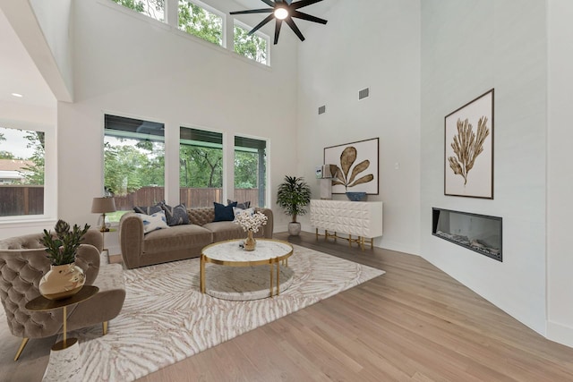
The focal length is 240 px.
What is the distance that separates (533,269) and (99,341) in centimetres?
370

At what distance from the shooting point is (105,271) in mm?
2287

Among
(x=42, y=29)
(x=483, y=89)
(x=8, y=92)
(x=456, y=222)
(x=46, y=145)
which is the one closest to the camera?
(x=42, y=29)

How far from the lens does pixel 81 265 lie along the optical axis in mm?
1755

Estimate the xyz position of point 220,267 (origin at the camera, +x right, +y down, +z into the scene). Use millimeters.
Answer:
(-983, 1151, 3514)

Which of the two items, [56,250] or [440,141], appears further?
[440,141]

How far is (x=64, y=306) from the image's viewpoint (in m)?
1.13

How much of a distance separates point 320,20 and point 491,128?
124 inches

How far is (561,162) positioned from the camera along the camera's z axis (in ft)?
6.23

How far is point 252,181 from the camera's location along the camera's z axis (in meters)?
6.35

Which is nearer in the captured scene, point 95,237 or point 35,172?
point 95,237

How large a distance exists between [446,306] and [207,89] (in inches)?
229

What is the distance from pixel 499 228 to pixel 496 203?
0.27 meters

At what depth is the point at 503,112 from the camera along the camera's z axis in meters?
2.45

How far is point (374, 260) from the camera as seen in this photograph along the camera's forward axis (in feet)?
13.2

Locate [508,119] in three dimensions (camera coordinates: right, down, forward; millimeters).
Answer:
(2249, -724, 2377)

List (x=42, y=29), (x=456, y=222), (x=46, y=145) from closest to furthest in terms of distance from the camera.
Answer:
(x=42, y=29), (x=456, y=222), (x=46, y=145)

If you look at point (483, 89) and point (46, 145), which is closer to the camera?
point (483, 89)

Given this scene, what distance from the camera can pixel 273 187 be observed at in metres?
6.56

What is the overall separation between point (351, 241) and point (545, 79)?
3.78m

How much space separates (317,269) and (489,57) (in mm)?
3362

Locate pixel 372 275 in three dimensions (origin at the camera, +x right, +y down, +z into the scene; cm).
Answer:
(121, 119, 329)

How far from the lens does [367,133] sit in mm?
5188
